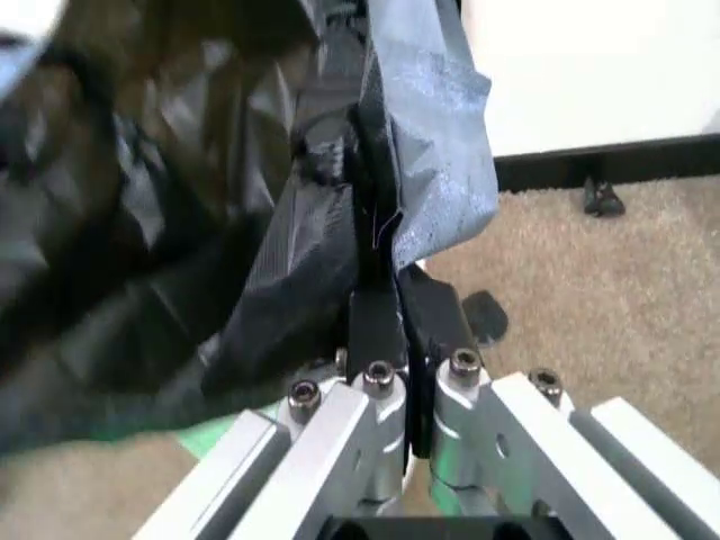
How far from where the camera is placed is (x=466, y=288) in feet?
1.663

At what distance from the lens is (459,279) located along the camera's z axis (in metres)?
0.516

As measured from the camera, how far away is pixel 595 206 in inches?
21.00
